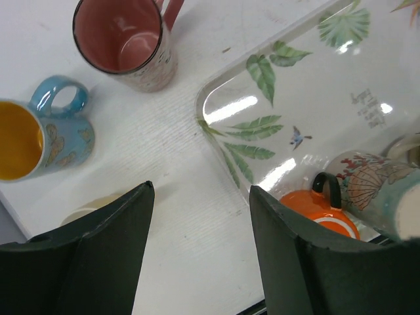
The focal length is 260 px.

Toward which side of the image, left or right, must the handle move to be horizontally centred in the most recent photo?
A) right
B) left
A)
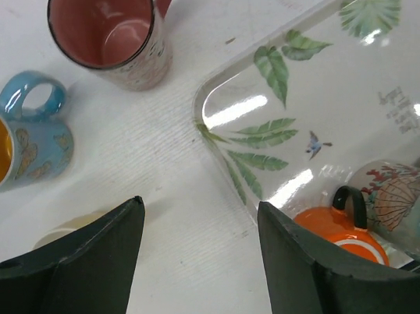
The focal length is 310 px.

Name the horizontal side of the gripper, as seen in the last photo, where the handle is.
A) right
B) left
B)
